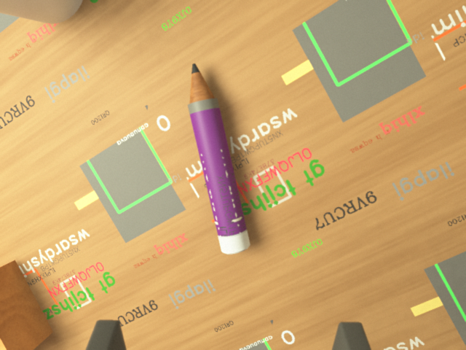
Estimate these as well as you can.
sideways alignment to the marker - 0.008 m to the left
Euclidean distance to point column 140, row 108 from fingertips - 0.157 m
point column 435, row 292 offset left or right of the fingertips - 0.125 m to the right
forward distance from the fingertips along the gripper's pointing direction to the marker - 0.106 m
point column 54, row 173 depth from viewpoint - 0.239 m
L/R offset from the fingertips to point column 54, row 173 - 0.123 m to the left
